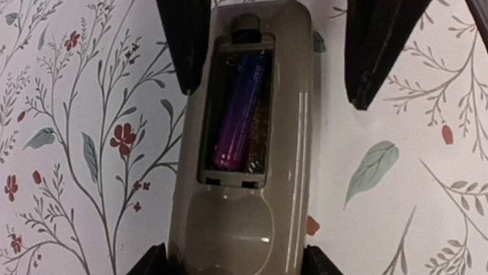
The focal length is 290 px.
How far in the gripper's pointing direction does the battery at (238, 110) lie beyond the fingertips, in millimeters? ~28 mm
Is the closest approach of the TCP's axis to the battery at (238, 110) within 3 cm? No
